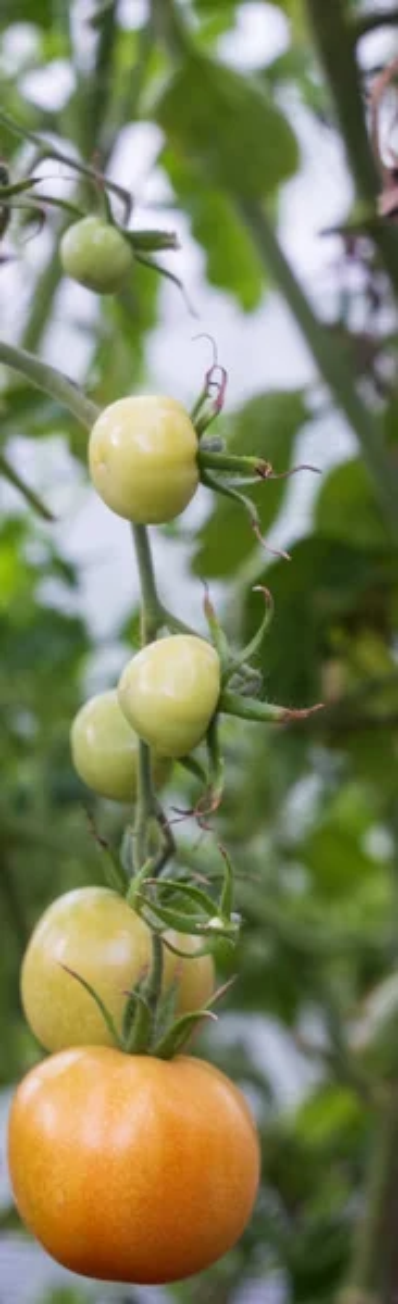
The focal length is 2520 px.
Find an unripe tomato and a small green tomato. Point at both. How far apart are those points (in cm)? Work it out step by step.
Unripe tomato: pixel (131, 1163), depth: about 61.7 cm
Small green tomato: pixel (103, 966), depth: about 64.9 cm
Difference across the image: about 4.5 cm
Depth difference = 64.9 - 61.7 = 3.2 cm
Distance = sqrt(difference across the image^2 + depth difference^2) = sqrt(4.5^2 + 3.2^2) = 5.5 cm
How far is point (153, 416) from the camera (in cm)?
59.3
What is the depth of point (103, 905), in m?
0.66
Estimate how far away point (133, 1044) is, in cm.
63.7
